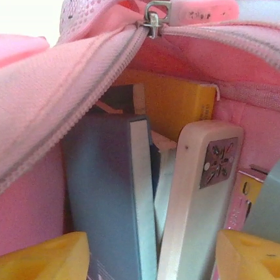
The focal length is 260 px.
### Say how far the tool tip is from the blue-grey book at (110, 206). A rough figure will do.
Approximately 6 centimetres

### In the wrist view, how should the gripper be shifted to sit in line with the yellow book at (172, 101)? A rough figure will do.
Right: 1 centimetre / up: 3 centimetres

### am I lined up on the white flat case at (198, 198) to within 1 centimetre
No

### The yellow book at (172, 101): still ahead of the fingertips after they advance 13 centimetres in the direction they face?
No

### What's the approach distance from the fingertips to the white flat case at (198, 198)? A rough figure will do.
Approximately 3 centimetres

